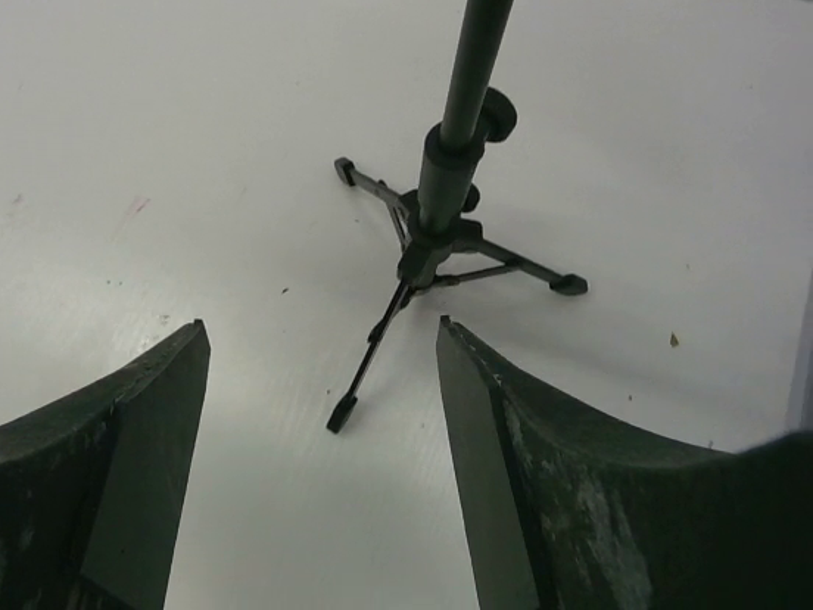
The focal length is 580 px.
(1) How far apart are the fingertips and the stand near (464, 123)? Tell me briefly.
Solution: About 0.073 meters from the stand near (464, 123).
